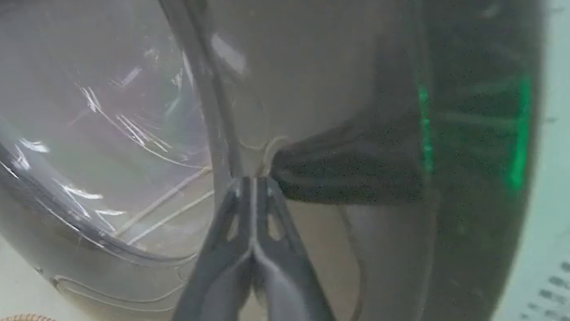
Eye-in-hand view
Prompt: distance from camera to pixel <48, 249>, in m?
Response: about 0.326 m

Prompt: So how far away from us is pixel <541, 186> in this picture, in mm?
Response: about 99 mm

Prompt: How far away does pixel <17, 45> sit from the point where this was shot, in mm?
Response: about 328 mm

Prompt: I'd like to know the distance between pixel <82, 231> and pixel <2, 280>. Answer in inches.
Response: about 19.5 in

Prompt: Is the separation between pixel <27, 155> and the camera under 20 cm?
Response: nope

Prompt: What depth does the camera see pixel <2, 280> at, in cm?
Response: about 64.6 cm

